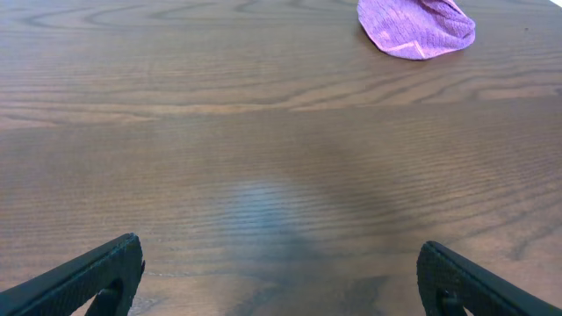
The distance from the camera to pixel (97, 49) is 39.1 cm.
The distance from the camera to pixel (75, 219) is 23.2 cm.
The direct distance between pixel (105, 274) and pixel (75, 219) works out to 19.7 cm.
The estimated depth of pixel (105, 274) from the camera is 7.7 cm.
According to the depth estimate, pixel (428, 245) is 9.2 cm from the camera.
